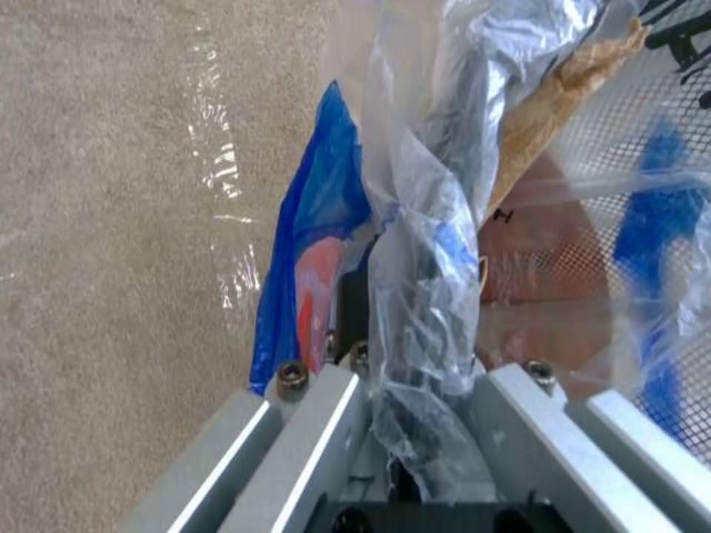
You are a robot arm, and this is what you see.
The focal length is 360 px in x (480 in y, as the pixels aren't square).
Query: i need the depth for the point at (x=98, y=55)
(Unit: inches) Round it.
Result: About 14 in.
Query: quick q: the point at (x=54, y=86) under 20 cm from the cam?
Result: No.
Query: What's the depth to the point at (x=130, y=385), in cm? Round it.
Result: About 33 cm.
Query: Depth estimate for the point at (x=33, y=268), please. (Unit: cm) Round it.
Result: About 31 cm.
